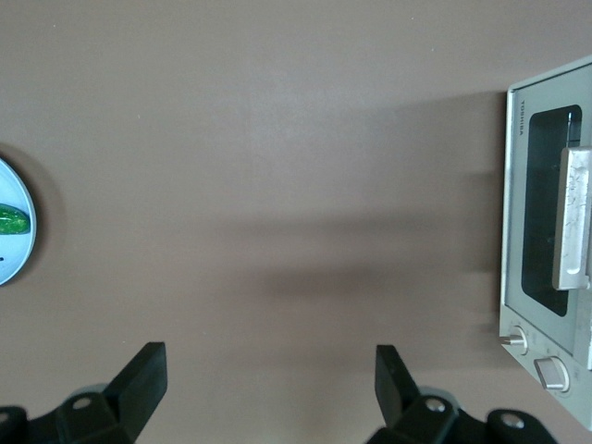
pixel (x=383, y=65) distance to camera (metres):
0.487
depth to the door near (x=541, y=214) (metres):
0.418
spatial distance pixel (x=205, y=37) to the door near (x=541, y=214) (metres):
0.487
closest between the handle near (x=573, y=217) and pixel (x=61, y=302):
handle near (x=573, y=217)
